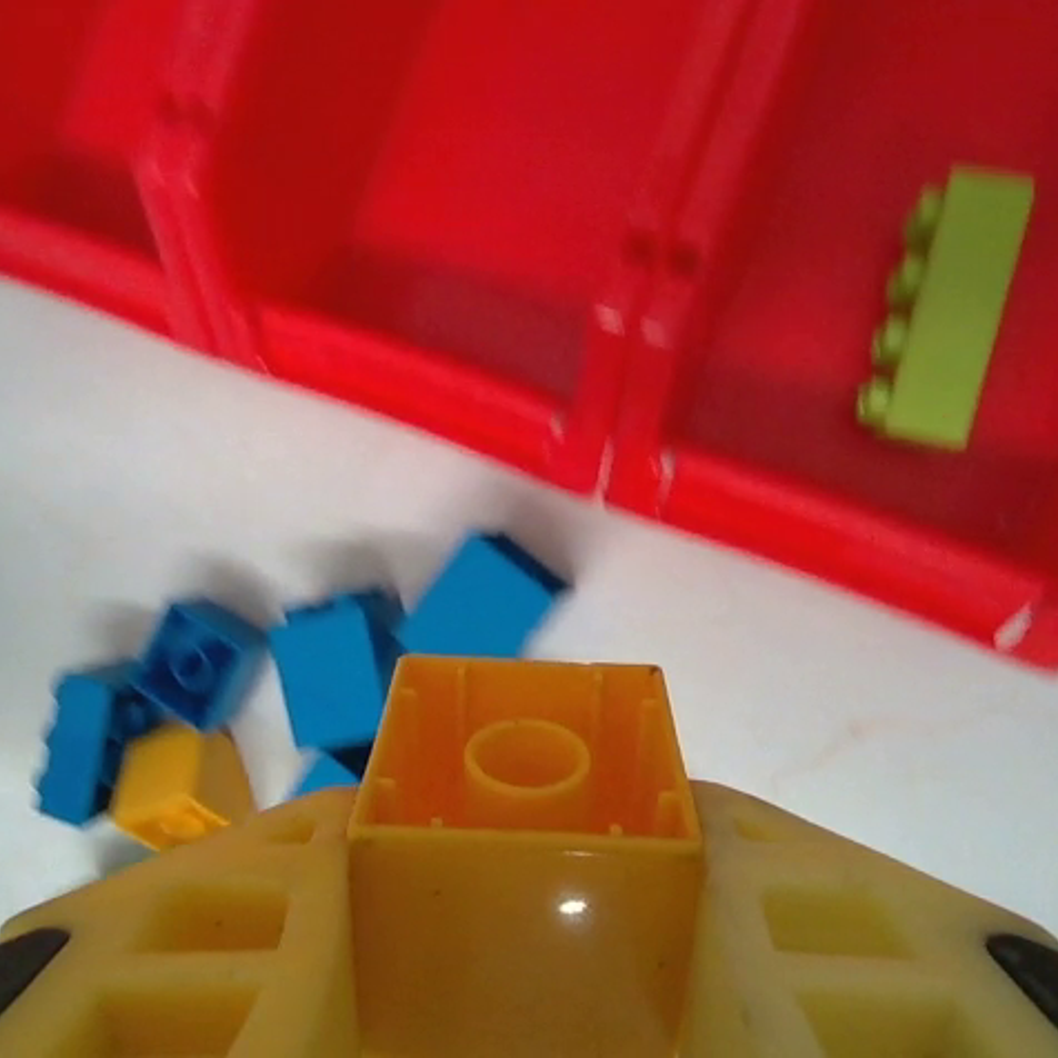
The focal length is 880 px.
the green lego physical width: 1.2 in.
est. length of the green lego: 2.6 in.
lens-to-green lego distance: 8.3 in.
